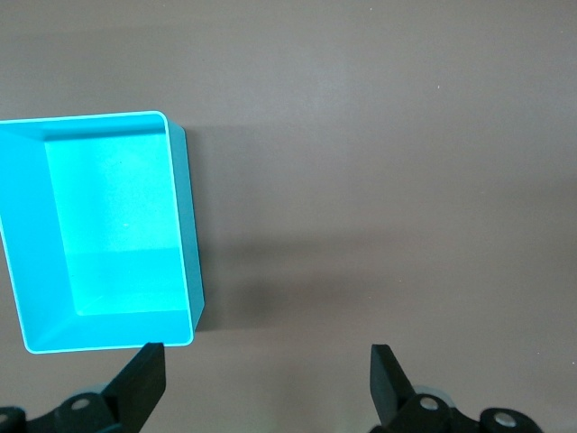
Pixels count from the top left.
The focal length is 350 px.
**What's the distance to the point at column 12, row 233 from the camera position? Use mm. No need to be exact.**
Depth: 467 millimetres.

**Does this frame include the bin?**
Yep.

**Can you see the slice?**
Nope.

